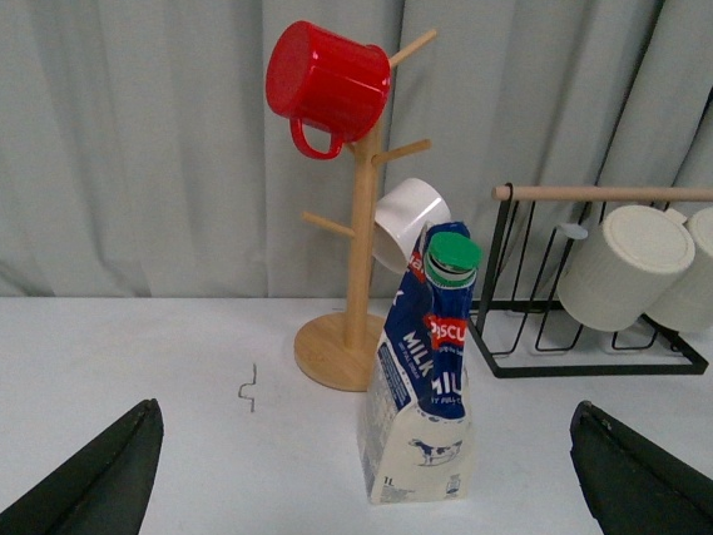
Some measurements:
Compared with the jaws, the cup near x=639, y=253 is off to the right.
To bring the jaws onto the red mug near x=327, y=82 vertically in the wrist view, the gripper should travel one inch up.
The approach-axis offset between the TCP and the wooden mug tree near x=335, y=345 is fourteen inches.
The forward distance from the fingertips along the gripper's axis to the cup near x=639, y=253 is twelve inches.
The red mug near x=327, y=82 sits fourteen inches from the camera.
